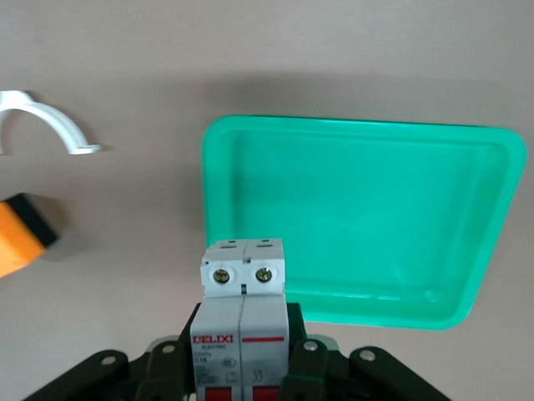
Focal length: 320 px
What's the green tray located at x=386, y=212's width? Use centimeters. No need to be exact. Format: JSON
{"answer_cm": 33}
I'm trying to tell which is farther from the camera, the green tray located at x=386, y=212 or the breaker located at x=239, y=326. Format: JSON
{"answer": "green tray"}
